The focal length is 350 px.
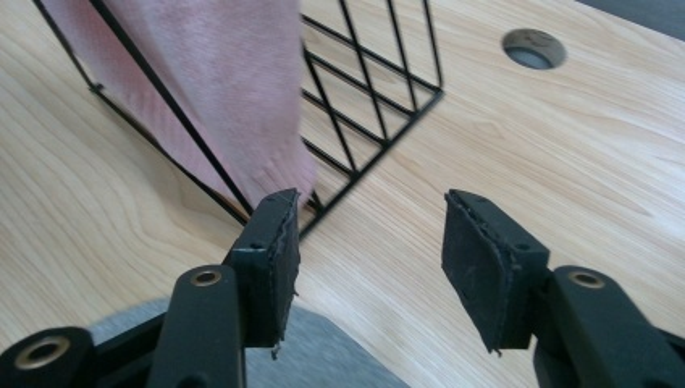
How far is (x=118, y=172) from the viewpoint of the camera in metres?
0.21

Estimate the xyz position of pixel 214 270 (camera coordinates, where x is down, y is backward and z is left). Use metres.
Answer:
(0.015, -0.070, 0.026)

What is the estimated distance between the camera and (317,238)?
0.626ft

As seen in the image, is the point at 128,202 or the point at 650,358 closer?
the point at 650,358

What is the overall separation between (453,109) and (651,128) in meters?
0.13

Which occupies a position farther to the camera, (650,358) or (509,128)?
(509,128)

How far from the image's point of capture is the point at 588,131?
231 millimetres

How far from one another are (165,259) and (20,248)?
0.262 ft

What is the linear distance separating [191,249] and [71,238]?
0.07m

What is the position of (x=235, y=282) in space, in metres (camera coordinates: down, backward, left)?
(0.017, -0.068, 0.021)

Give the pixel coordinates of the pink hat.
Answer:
(218, 89)

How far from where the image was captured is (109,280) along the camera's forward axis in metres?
0.18

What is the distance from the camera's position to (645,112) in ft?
0.79

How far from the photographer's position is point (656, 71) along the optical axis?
0.26 meters

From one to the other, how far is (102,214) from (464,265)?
0.20m

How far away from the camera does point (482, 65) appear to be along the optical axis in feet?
0.86

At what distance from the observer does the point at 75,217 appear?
19.6 cm

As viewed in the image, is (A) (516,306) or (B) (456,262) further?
(B) (456,262)
